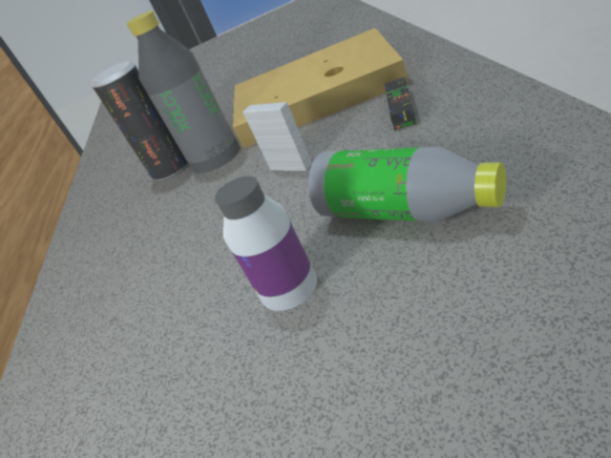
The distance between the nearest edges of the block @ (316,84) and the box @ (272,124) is 7 cm.
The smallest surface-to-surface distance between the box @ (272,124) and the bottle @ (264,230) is 14 cm.
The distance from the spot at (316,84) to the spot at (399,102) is 13 cm.
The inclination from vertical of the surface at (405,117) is 0°.
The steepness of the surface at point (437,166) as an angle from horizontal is 34°.
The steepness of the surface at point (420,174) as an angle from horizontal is 37°.
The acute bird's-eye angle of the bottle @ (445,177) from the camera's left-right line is 29°.
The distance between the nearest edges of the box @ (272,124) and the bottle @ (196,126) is 8 cm.
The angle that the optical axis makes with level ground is 35°.
